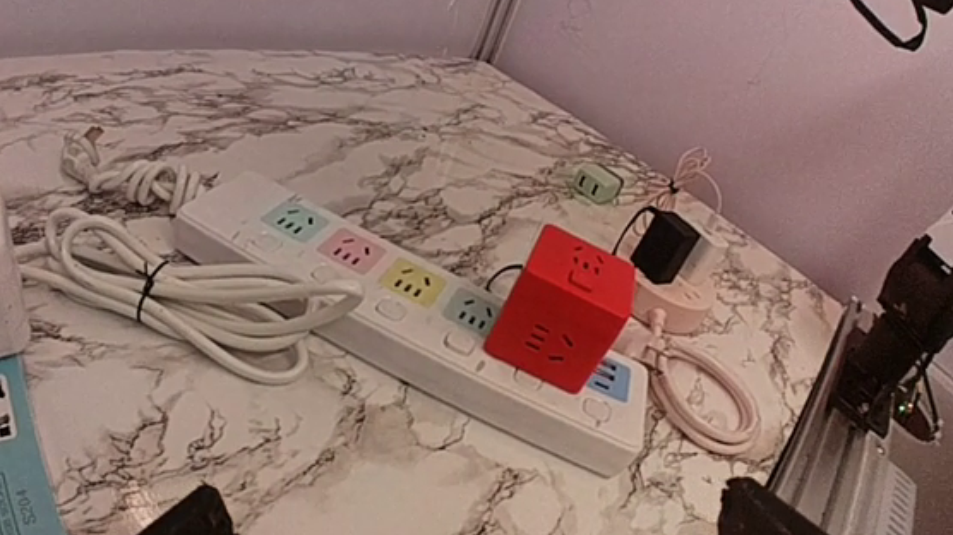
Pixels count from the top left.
Which way would a fan aimed from the red cube adapter at the white power strip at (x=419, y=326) push the air, right or left as seen by the camera?
a) right
b) left

b

For a person standing opposite the camera and facing it, which side of the red cube adapter is the white power strip on from their point of view, left or right?
a) right
b) left

a

